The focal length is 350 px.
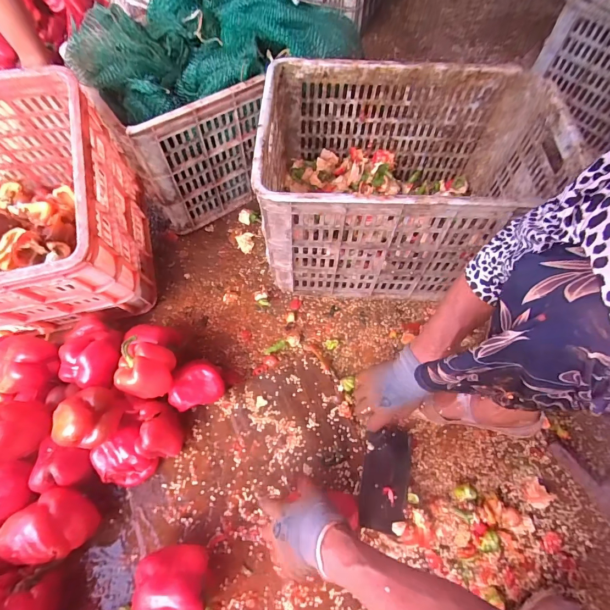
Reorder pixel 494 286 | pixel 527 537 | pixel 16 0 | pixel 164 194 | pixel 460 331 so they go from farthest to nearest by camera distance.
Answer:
pixel 16 0
pixel 164 194
pixel 527 537
pixel 460 331
pixel 494 286

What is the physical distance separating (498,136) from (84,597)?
3.724 ft

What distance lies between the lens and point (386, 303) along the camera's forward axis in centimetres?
76.0

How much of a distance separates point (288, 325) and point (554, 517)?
1.820 ft

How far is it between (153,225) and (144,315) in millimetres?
266

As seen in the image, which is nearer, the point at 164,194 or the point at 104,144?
the point at 104,144

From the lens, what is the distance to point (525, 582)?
1.733 feet

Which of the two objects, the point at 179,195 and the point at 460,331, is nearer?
the point at 460,331

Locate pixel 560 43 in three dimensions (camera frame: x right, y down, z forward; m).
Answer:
(0.624, -0.638, 0.864)

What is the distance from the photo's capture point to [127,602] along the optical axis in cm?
51.9

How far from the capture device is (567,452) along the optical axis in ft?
2.000

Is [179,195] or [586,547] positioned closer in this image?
[586,547]

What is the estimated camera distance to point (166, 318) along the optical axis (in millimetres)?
761

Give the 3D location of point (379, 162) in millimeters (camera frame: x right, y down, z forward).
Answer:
(172, -329, 819)

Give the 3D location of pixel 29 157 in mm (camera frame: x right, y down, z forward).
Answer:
(-567, -304, 728)

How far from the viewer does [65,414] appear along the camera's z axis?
50.6 cm

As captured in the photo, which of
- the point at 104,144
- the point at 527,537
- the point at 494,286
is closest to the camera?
the point at 494,286

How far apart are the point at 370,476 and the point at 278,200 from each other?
464mm

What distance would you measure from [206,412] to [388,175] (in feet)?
2.051

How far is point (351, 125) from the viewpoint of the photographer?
775mm

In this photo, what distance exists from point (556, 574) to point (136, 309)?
865 mm

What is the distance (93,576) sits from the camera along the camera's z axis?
0.537 metres

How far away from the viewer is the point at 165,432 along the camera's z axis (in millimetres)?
575
